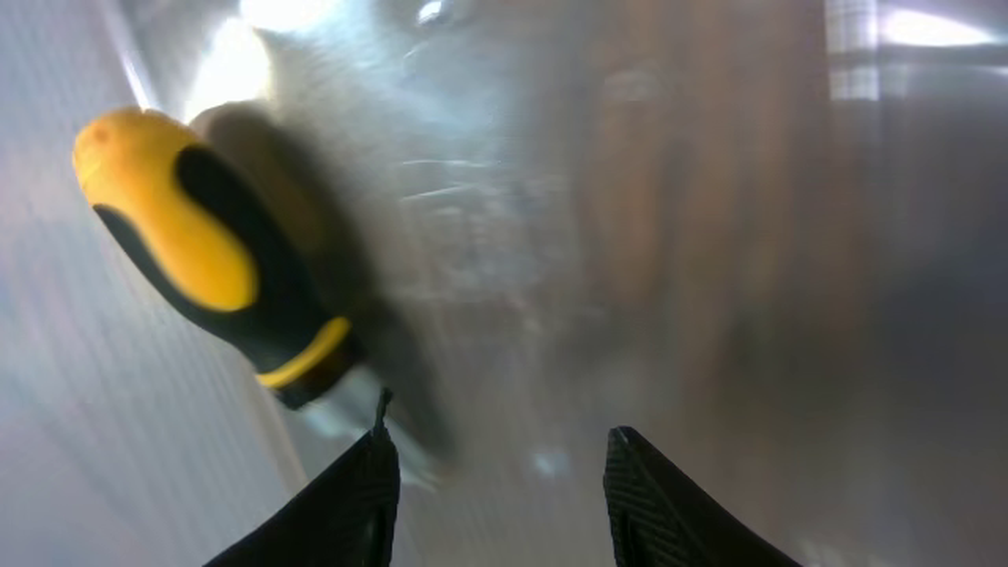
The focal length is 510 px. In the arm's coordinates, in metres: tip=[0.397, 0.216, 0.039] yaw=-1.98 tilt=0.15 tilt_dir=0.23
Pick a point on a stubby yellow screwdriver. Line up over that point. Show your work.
Stubby yellow screwdriver: at (183, 214)
Where the gripper would land: (515, 352)
Gap right in the picture: about -0.065 m
Gap up in the picture: about 0.044 m
Picture right, in the arm's axes = (cos(yaw), sin(yaw)) = (cos(-1.98), sin(-1.98)) = (-0.398, -0.917)
Picture up, in the arm's axes = (-sin(yaw), cos(yaw)) = (0.917, -0.398)
Move = gap right * picture right + gap up * picture up = -0.065 * (-0.398, -0.917) + 0.044 * (0.917, -0.398) = (0.066, 0.042) m
New position = tip + move = (0.397, 0.216) + (0.066, 0.042) = (0.463, 0.258) m
Distance to move = sqrt(0.066^2 + 0.042^2) = 0.078 m
Lined up to begin with (within 0.02 m)? 0.078 >= 0.02, so no
